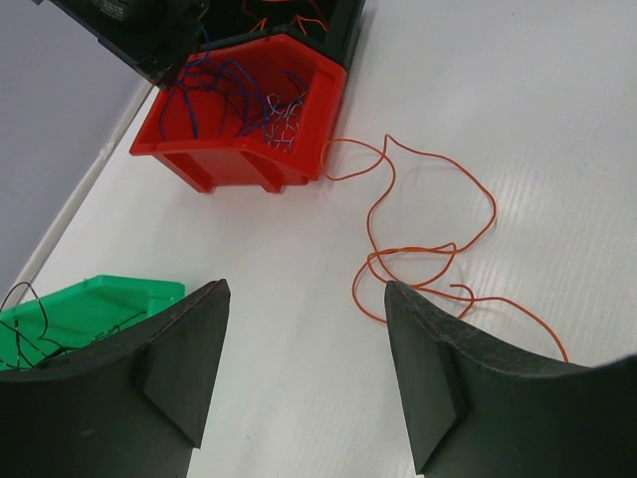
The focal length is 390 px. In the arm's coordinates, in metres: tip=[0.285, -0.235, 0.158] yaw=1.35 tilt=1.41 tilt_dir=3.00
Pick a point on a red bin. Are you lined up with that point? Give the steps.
Red bin: at (240, 160)
Where the gripper would land, going straight down: (404, 360)
Error right in the image ≈ -0.108 m
Error up in the image ≈ 0.165 m
Image right, in the arm's axes = (cos(yaw), sin(yaw)) = (cos(1.35), sin(1.35)) = (0.219, 0.976)
Image up, in the arm's axes = (-sin(yaw), cos(yaw)) = (-0.976, 0.219)
Move = error right * image right + error up * image up = -0.108 * (0.219, 0.976) + 0.165 * (-0.976, 0.219) = (-0.185, -0.069) m
Target = tip + move = (0.285, -0.235) + (-0.185, -0.069) = (0.100, -0.304) m
Length of the move = sqrt((-0.185)^2 + (-0.069)^2) = 0.197 m
Lined up (within 0.02 m)? 0.197 >= 0.02, so no
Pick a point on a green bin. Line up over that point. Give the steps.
Green bin: at (101, 310)
Where the gripper would land, going straight down: (404, 360)
Error right in the image ≈ -0.259 m
Error up in the image ≈ 0.059 m
Image right, in the arm's axes = (cos(yaw), sin(yaw)) = (cos(1.35), sin(1.35)) = (0.219, 0.976)
Image up, in the arm's axes = (-sin(yaw), cos(yaw)) = (-0.976, 0.219)
Move = error right * image right + error up * image up = -0.259 * (0.219, 0.976) + 0.059 * (-0.976, 0.219) = (-0.114, -0.240) m
Target = tip + move = (0.285, -0.235) + (-0.114, -0.240) = (0.171, -0.475) m
Length of the move = sqrt((-0.114)^2 + (-0.240)^2) = 0.266 m
Lined up before moving (within 0.02 m)? 0.266 >= 0.02, so no
